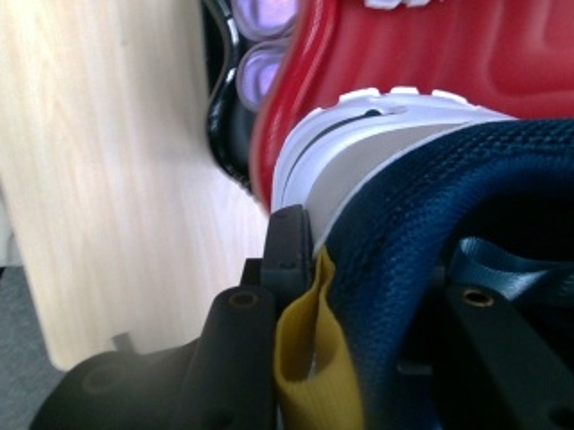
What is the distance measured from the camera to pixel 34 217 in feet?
1.499

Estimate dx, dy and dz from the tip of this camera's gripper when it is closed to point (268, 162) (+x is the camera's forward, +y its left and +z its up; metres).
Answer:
(0.082, 0.022, 0.033)

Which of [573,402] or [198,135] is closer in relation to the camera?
[573,402]

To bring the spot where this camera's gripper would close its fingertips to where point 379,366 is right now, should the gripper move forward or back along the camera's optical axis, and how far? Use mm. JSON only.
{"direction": "back", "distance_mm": 39}

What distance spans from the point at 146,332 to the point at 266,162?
0.425 metres

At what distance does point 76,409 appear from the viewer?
56 mm

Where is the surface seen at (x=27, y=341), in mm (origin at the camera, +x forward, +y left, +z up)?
(1132, 738, -361)

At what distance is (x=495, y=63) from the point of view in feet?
0.582

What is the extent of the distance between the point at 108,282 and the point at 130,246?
0.054 meters

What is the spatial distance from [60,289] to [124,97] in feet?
0.810

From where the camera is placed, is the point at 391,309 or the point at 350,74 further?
the point at 350,74

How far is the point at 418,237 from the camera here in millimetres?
76

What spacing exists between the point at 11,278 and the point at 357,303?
4.142 ft

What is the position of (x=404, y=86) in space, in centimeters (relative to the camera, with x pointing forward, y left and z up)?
(19.2, -5.9, 6.4)

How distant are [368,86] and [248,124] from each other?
0.205 meters

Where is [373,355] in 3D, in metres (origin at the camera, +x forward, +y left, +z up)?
(0.073, -0.016, -0.027)

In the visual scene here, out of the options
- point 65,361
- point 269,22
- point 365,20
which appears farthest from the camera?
point 65,361

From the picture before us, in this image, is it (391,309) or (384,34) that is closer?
(391,309)

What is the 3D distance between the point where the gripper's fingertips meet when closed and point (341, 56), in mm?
117

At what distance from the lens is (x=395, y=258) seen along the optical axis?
0.075m

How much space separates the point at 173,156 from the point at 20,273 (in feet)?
2.825

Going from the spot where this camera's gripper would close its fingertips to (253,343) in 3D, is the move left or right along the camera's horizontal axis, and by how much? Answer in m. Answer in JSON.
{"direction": "left", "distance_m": 0.018}

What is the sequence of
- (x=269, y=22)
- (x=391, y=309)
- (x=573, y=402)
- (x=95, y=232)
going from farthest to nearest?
(x=95, y=232) > (x=269, y=22) > (x=391, y=309) > (x=573, y=402)

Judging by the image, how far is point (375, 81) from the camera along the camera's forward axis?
7.64 inches

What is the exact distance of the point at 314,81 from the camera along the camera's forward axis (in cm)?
19.2

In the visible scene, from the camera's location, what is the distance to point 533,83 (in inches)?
6.86

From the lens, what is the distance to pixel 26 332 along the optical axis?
3.687 ft
